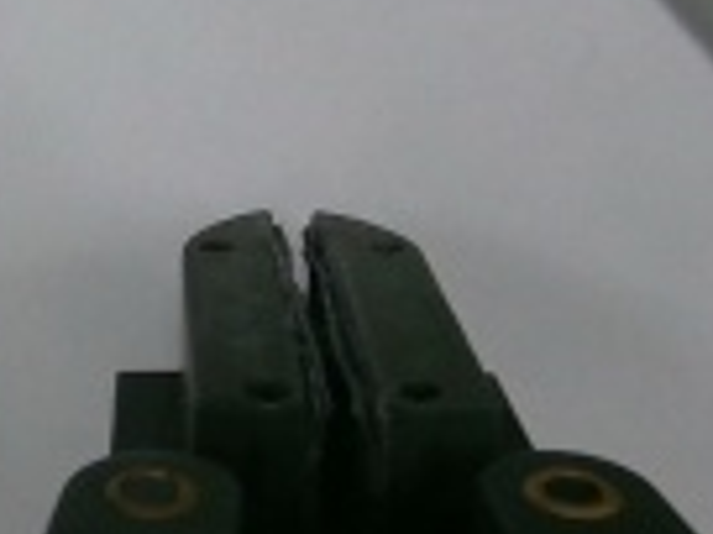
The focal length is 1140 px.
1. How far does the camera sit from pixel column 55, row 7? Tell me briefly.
About 4.6 in from the camera.
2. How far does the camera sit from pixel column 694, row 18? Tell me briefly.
About 4.8 in from the camera.
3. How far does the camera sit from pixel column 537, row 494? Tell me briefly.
About 2.8 in from the camera.
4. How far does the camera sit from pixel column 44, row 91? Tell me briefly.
About 4.5 in from the camera.
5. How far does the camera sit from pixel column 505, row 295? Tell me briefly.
About 4.6 in from the camera.
